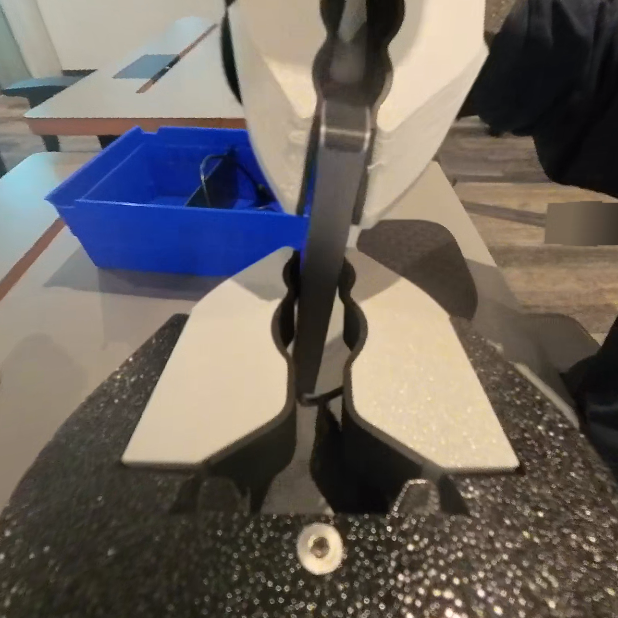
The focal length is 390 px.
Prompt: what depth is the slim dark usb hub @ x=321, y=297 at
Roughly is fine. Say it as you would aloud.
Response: eleven centimetres

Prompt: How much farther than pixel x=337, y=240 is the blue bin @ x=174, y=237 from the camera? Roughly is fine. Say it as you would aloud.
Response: thirty-two centimetres

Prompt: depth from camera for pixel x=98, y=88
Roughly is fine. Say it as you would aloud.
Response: eighty-one centimetres

